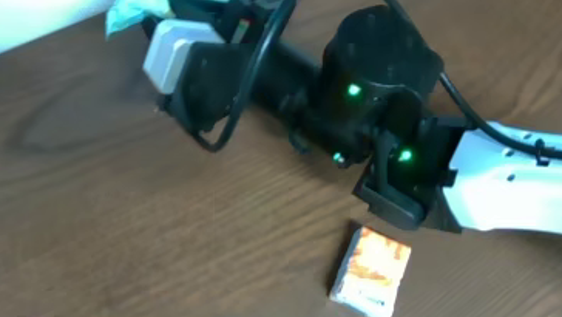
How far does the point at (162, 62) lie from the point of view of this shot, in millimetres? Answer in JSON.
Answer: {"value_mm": 317}
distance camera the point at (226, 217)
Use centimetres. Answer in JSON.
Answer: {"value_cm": 48.7}
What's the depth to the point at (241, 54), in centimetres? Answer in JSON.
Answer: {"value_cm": 35.1}
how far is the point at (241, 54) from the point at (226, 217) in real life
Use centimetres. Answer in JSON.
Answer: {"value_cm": 18.9}
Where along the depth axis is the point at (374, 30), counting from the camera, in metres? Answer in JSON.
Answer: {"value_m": 0.311}
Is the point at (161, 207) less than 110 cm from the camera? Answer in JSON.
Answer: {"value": true}
